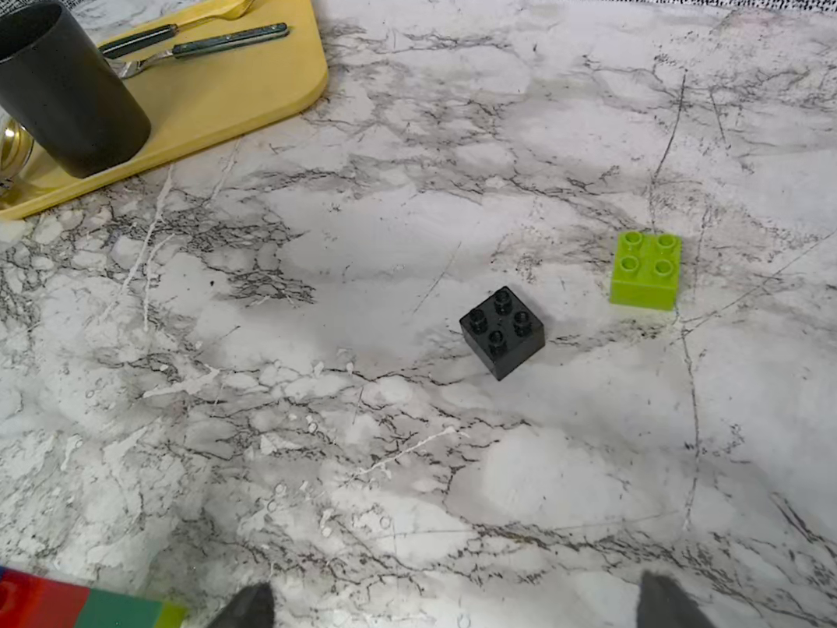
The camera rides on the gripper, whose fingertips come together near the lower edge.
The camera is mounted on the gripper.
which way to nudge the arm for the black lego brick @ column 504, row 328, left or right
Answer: Confirmed: right.
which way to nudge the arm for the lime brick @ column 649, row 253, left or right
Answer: Confirmed: right.
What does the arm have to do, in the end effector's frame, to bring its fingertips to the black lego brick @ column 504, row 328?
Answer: It's 1.0 in to the right, 1.4 in down and 6.9 in forward in the gripper's frame.
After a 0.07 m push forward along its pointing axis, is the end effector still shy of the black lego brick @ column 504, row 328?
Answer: yes
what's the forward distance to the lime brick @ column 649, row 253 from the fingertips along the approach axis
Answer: About 7.7 in.
